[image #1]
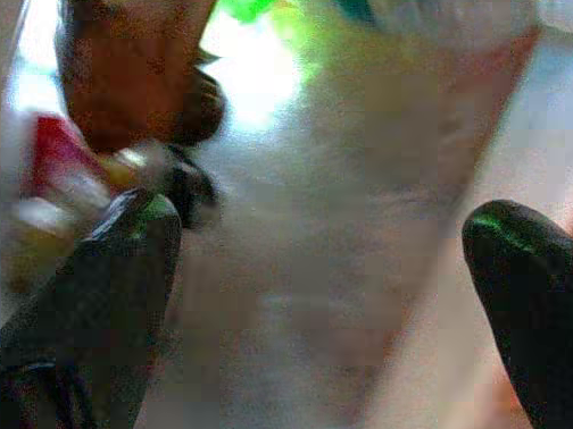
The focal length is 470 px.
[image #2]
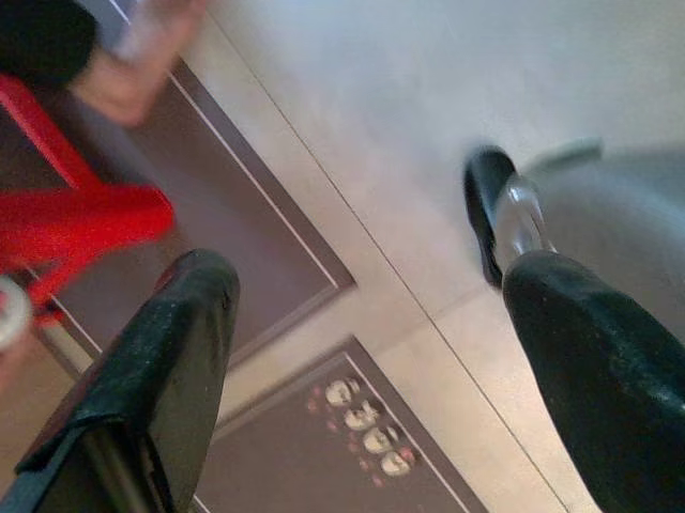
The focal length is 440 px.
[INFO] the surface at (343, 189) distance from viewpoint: 0.61 m
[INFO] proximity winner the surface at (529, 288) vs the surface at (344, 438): the surface at (529, 288)
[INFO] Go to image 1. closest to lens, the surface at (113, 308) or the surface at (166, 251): the surface at (113, 308)
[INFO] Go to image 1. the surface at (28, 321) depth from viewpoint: 0.06 m
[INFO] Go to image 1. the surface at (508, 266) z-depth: 0.08 m
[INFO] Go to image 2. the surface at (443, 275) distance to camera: 0.63 m
